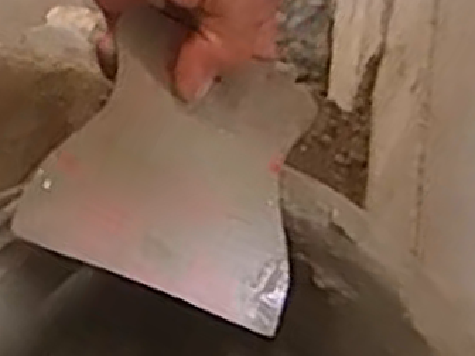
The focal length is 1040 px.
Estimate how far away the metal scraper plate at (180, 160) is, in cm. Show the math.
Edge pixels: (21, 193), (286, 299)
Actual size ≈ 11.9 cm
Size in pixels = sqrt((286 - 21)^2 + (299 - 193)^2) = 285 px
Depth = focal length * actual size / size in pixels = 1040 * 11.9 / 285 = 43.4 cm
